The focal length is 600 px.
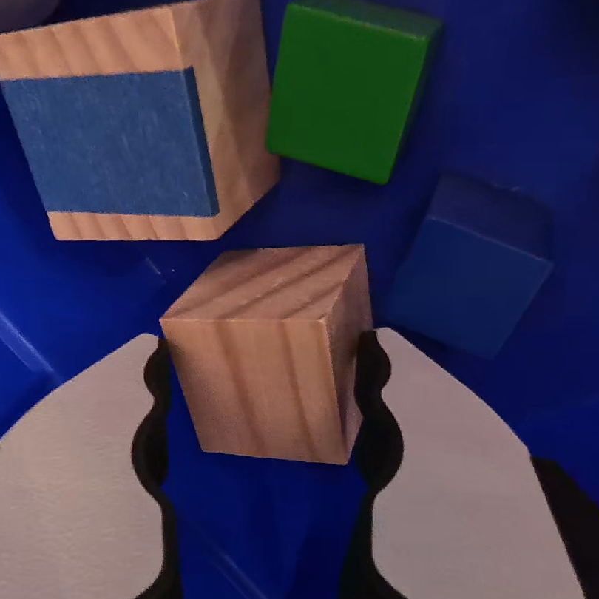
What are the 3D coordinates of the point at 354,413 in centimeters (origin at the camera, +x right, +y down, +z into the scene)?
(1.3, 2.9, 14.3)

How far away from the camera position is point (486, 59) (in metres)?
0.13

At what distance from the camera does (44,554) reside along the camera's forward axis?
0.07 meters

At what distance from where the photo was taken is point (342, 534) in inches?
6.61

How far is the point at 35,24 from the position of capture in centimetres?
14.4

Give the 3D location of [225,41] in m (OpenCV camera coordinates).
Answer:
(-0.014, -0.046, 0.117)

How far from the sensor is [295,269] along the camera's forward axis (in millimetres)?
144

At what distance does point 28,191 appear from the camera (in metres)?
0.15

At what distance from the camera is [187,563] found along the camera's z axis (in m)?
0.14

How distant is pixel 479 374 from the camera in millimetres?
157

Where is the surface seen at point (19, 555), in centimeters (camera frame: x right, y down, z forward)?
(-3.5, 3.2, 6.9)

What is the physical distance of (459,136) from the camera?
0.438ft
